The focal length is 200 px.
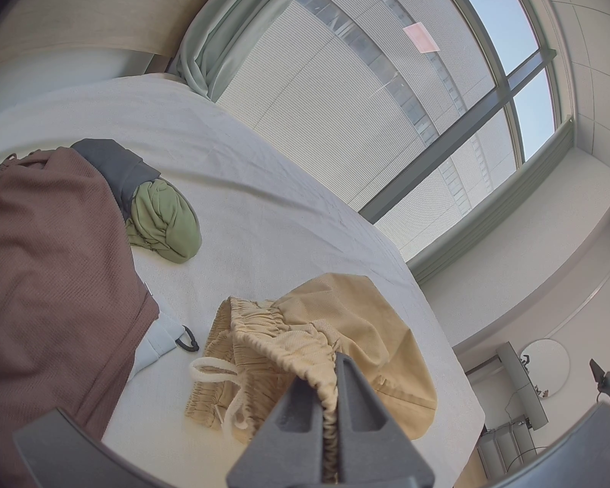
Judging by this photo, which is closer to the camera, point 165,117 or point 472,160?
point 165,117

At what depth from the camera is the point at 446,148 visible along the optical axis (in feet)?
3.735

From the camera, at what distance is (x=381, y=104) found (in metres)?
1.059

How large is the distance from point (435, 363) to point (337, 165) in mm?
1272

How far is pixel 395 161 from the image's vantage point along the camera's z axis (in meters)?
1.334

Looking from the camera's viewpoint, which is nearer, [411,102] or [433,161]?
[411,102]

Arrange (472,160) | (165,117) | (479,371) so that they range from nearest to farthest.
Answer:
(165,117), (472,160), (479,371)

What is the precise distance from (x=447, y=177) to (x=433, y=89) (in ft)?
2.264

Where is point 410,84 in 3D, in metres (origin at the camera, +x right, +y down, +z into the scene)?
(0.651, -1.051, 0.968)

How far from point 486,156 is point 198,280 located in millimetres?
2119

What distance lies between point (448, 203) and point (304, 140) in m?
1.350

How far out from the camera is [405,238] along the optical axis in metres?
1.674

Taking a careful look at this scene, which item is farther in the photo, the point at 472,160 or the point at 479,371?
the point at 479,371

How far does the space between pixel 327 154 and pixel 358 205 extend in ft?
1.613

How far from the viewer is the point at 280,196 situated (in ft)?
1.987

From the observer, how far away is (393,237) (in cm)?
164.8

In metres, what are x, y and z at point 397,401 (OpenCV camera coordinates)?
(0.115, 0.202, 0.191)

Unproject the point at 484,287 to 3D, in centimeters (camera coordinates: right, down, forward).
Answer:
(172.4, 40.8, 142.5)

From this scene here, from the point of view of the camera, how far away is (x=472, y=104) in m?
1.017

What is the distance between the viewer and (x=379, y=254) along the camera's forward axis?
99.8cm

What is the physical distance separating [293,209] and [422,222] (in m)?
1.449

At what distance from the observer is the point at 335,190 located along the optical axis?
1435 mm

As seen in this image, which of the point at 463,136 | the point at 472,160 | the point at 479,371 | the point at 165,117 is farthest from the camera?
the point at 479,371
